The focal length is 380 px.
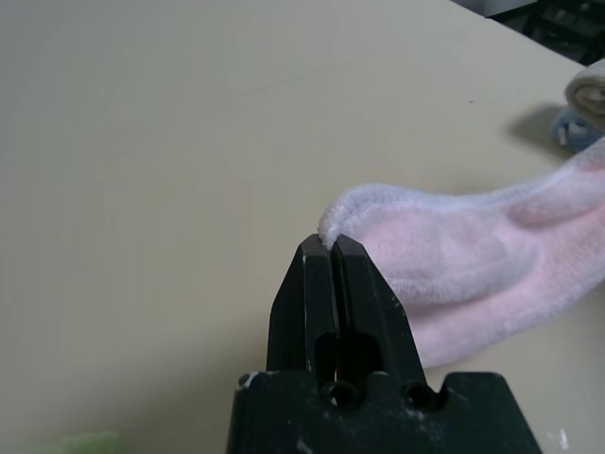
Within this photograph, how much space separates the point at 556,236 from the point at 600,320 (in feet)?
0.545

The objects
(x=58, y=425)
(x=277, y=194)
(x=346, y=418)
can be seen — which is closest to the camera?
(x=346, y=418)

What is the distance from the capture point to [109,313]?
0.317m

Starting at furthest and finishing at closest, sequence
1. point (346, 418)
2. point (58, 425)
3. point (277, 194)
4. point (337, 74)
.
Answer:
1. point (337, 74)
2. point (277, 194)
3. point (58, 425)
4. point (346, 418)

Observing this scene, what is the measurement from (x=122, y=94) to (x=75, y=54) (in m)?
0.142

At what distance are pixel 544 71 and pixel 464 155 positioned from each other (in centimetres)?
29.4

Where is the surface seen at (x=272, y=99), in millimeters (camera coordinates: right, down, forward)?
(-41, -179, 519)

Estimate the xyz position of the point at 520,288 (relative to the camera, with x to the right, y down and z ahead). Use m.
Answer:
(0.123, 0.033, 0.209)

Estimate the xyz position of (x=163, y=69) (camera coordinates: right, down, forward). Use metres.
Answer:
(-0.208, -0.238, 0.555)

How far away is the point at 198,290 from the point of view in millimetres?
334

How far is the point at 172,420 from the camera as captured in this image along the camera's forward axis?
269 millimetres

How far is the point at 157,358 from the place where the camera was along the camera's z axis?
0.969 feet

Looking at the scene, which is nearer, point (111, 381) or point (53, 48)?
point (111, 381)

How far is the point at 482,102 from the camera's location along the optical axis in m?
0.541

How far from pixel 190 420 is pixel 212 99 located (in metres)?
0.401

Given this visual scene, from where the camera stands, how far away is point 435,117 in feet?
1.681

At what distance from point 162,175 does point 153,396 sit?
0.784 ft

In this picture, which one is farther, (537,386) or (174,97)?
(174,97)

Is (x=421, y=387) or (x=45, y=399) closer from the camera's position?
(x=421, y=387)

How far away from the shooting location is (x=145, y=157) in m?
0.436

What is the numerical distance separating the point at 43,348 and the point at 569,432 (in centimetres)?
40.7

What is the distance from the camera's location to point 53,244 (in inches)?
14.05

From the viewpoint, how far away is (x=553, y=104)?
54.9cm
